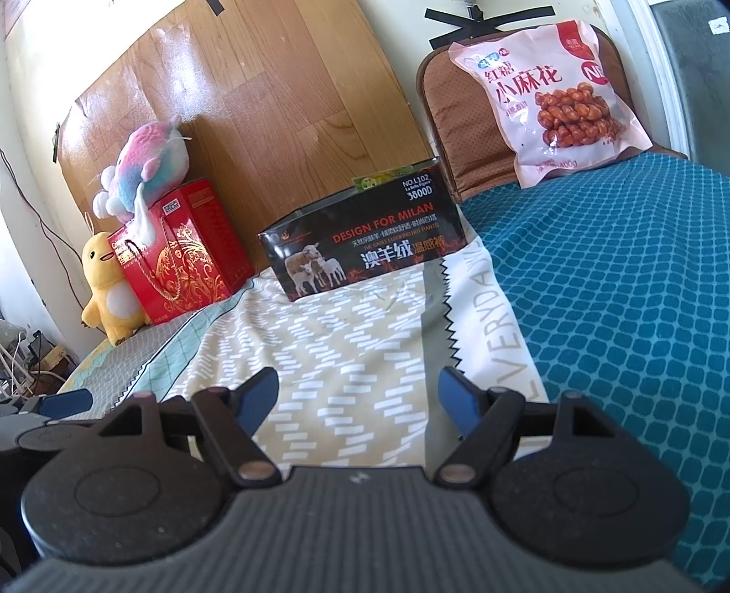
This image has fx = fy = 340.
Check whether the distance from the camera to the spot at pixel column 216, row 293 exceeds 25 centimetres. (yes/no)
Yes.
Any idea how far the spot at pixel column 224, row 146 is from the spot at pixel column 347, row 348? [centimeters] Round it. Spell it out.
Forty-five centimetres.
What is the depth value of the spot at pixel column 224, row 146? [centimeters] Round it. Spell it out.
Fifty-one centimetres.
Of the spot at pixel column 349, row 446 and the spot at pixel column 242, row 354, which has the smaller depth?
The spot at pixel column 349, row 446.
